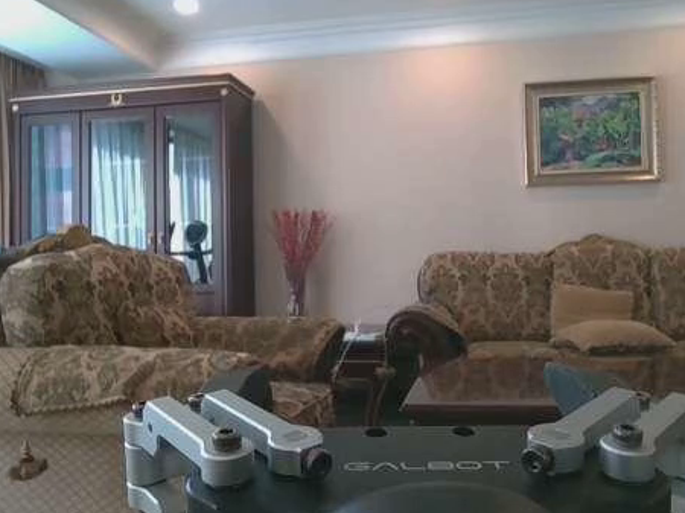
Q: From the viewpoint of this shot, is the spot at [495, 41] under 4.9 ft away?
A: nope
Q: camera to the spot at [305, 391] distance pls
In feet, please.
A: 7.0
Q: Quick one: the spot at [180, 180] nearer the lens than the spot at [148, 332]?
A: nope
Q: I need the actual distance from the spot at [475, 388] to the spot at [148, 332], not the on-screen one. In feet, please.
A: 3.7
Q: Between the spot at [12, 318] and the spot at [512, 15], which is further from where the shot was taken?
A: spot at [512, 15]
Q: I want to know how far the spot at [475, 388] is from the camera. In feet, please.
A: 6.1
